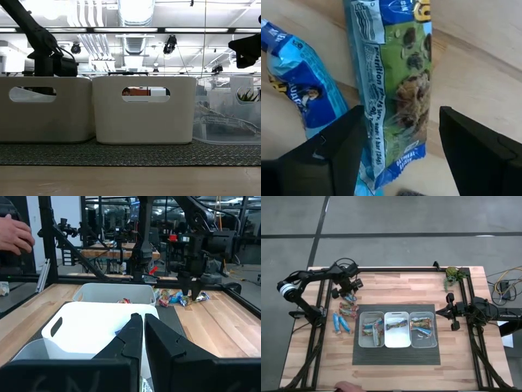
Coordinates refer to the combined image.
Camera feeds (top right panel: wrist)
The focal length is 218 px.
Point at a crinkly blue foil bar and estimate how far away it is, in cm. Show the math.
Pixel: (394, 69)
Endpoints: (356, 72), (431, 64)
Apparent size = sqrt((431 - 356)**2 + (72 - 64)**2) = 75 px
Physical size ~ 3.4 cm
Depth = focal length * physical size / apparent size = 218 * 3.4 / 75 = 9.9 cm
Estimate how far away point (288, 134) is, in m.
0.13
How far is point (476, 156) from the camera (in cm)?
7.0
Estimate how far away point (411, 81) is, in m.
0.10
